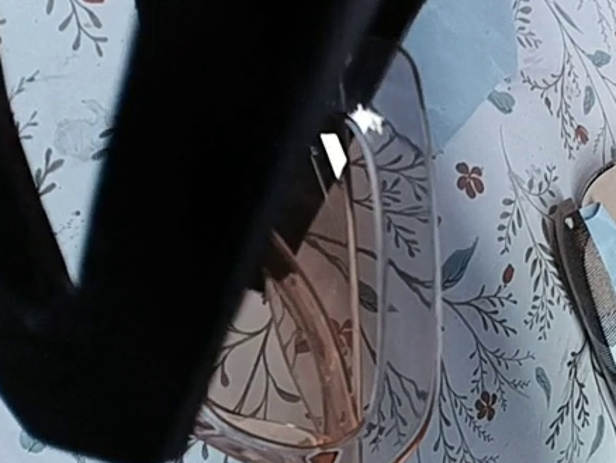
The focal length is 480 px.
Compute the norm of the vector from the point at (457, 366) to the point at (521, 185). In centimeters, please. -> 9.4 centimeters
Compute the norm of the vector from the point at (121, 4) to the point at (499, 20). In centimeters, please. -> 18.8 centimeters
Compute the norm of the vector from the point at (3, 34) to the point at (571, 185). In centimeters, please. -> 27.8 centimeters
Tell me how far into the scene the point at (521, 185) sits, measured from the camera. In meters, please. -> 0.219 meters
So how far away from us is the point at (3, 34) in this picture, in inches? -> 6.0 inches
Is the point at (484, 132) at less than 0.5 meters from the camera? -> yes
